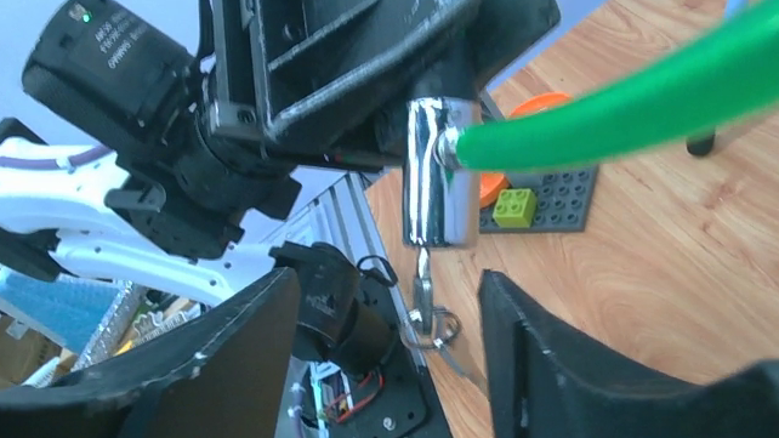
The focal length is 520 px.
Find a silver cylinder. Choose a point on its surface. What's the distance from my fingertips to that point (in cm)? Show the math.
Where the fingertips would meet: at (382, 282), depth ≈ 14.9 cm
Silver cylinder: at (439, 186), depth ≈ 13.6 cm
Ahead = object depth - fingertip depth = 13.6 - 14.9 = -1.3 cm
Right of the fingertips ≈ 1.5 cm
Down from the fingertips ≈ -2.7 cm
Straight-line distance = √(ahead² + right² + down²) = √((-1.3)² + 1.5² + (-2.7)²) = 3.4 cm
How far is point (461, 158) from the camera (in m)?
0.119
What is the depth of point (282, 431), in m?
0.530
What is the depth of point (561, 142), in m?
0.079
